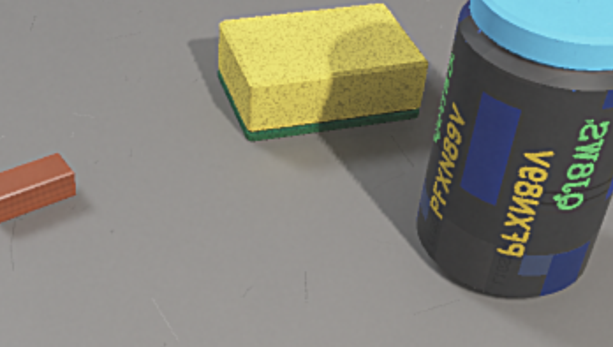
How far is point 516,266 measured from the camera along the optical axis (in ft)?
1.42

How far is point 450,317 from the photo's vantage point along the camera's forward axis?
43.9 cm

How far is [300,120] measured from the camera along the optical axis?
0.52 meters

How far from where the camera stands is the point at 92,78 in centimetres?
55.2

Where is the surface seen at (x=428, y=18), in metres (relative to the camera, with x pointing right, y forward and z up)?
(0.078, 0.633, 0.099)

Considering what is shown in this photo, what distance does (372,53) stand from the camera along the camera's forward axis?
0.53 meters

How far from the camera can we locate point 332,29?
21.34 inches

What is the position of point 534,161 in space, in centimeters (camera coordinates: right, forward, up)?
(8.9, 39.5, 0.5)

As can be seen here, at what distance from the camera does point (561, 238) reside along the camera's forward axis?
423mm

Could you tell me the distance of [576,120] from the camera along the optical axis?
1.250 feet

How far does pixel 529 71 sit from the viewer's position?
0.38m
